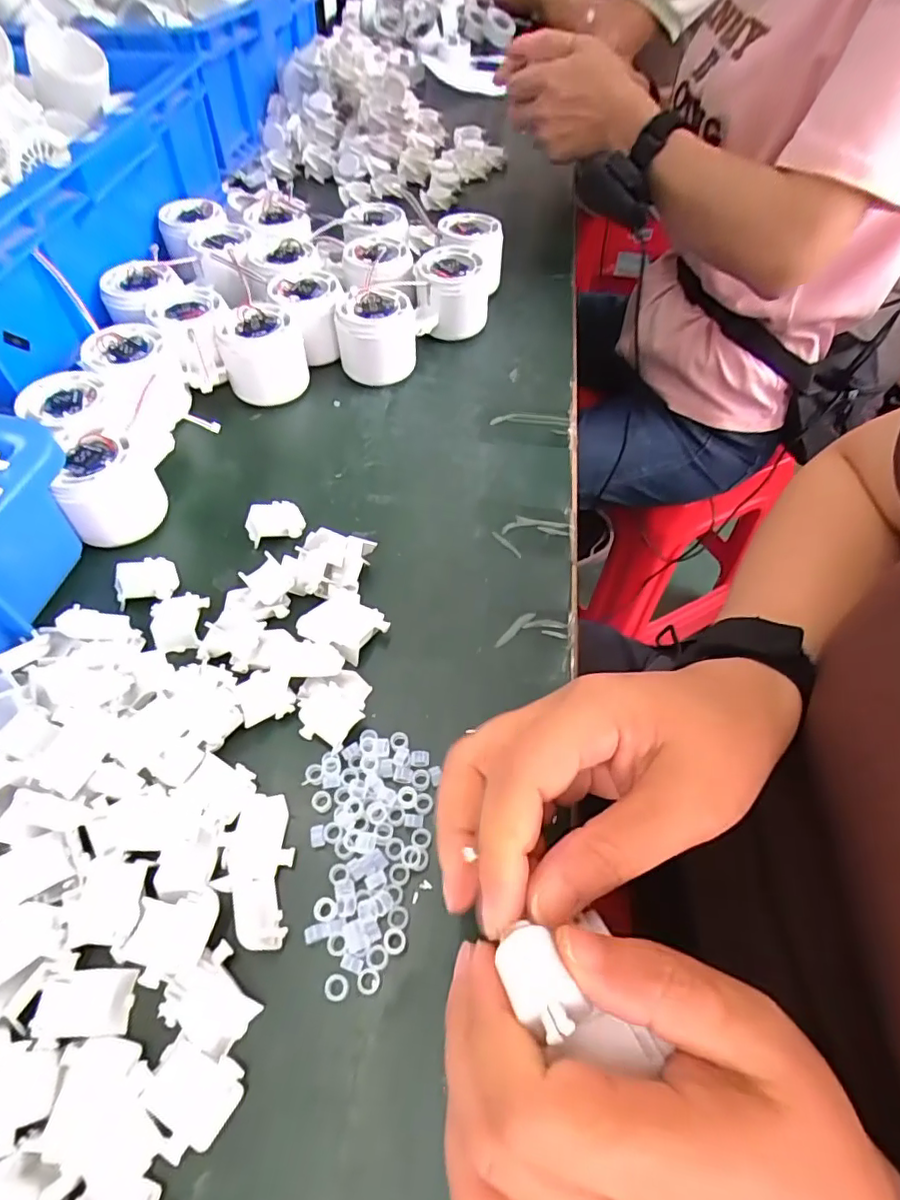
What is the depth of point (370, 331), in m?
0.418
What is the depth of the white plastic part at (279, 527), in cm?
35.6
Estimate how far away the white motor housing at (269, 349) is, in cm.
43.0
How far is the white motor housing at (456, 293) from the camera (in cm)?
47.9
